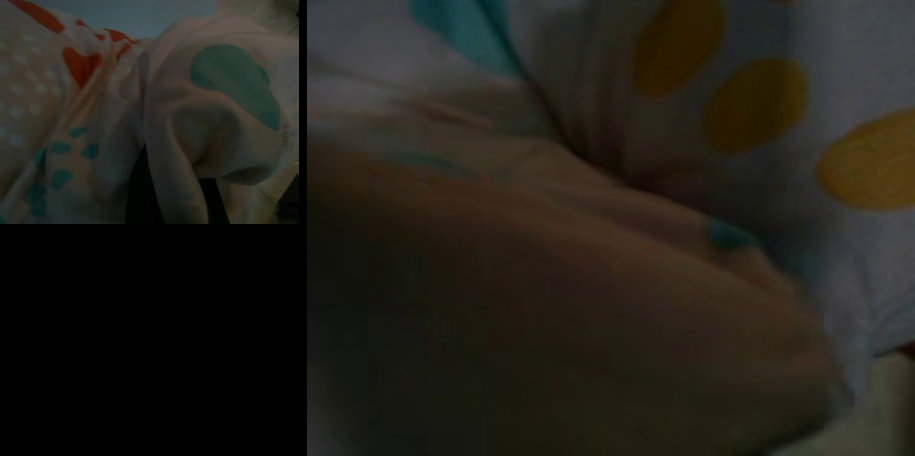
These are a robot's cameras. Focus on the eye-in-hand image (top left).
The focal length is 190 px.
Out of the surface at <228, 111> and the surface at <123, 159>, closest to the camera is the surface at <228, 111>.
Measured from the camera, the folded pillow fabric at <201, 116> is 6.0 cm away.
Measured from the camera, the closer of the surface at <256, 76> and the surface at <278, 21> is the surface at <256, 76>.
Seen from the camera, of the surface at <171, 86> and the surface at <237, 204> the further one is the surface at <237, 204>.
